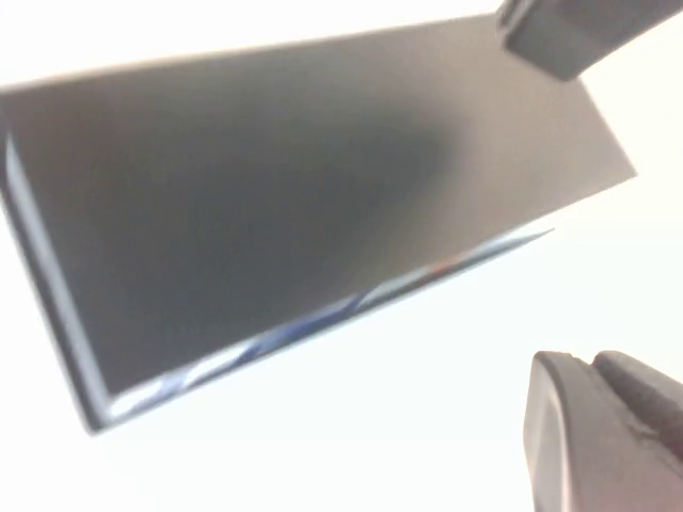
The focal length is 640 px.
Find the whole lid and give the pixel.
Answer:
(298, 224)

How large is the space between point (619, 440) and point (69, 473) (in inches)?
5.75

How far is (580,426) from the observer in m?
0.078

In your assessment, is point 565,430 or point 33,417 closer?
point 565,430

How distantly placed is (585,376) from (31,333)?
0.150 metres

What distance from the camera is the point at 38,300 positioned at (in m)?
0.186

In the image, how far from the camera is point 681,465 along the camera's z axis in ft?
0.219

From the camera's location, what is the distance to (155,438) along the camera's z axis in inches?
7.14

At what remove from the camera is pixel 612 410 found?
83 mm

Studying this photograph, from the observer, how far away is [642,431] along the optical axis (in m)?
0.078

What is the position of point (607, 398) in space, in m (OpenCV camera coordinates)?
(0.036, 0.018, 0.088)

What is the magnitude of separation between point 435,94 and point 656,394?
0.546 ft

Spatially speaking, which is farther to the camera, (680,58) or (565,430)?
(680,58)

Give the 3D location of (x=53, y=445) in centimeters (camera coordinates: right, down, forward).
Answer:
(-7.5, 4.8, 17.3)

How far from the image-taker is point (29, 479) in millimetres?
168

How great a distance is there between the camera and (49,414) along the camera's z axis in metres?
0.176

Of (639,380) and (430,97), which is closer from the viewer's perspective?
(639,380)
